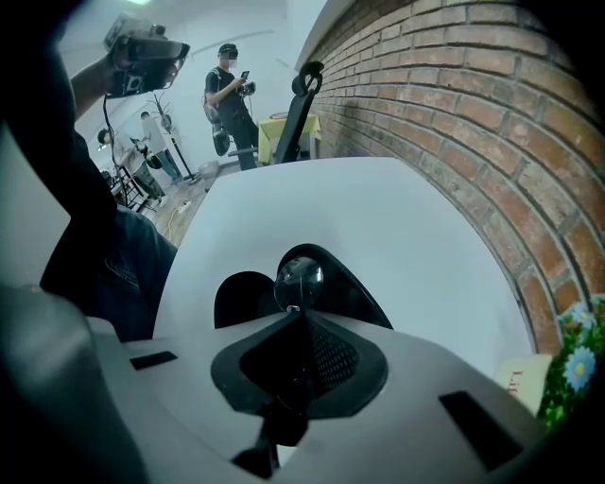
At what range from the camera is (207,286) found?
0.173 metres

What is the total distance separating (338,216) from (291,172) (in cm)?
20.1

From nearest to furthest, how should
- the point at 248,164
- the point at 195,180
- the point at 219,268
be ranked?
the point at 219,268 < the point at 248,164 < the point at 195,180

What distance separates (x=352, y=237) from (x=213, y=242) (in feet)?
0.757

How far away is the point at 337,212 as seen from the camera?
247mm

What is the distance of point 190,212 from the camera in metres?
1.545

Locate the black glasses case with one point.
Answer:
[350,285]

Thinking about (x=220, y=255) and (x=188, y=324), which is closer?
(x=188, y=324)

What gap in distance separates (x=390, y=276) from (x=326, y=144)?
1.428 m

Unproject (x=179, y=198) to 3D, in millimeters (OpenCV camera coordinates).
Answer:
(-2016, -699, 1814)

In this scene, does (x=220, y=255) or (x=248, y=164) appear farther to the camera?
(x=248, y=164)

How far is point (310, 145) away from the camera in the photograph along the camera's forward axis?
4.970ft

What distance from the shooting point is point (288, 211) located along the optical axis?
10.05 inches

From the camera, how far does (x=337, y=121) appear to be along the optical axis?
83.9 cm

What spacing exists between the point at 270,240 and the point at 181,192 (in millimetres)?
2829

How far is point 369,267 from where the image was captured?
0.179 metres

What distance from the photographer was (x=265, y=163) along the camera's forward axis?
4.588ft

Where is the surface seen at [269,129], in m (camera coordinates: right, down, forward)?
(-0.347, -1.138, 1.206)

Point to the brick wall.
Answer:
[454, 104]

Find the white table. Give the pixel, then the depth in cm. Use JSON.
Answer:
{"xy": [378, 209], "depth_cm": 24.7}
